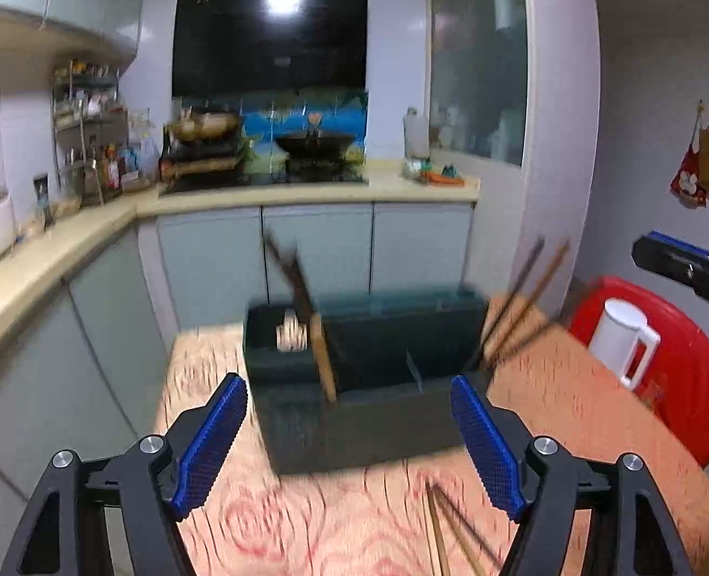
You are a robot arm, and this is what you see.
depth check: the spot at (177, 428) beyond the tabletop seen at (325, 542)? nope
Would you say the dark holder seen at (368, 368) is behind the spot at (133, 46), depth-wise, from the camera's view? nope
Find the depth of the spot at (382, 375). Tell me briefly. Close to 29.8 centimetres.
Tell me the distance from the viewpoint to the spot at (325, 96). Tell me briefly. 135.4 centimetres from the camera.
